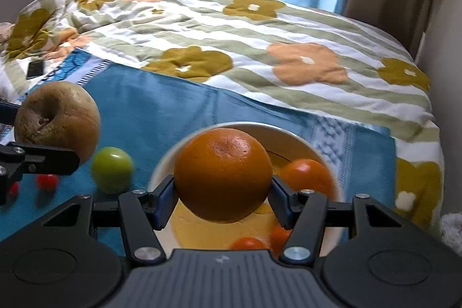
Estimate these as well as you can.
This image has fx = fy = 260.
Based on the image, is the big orange at (224, 171) less than 10 centimeters across?

Yes

i need to know: does the big orange at (224, 171) go farther from the camera or closer to the camera when it's moved to the bowl at (283, 146)?

Farther

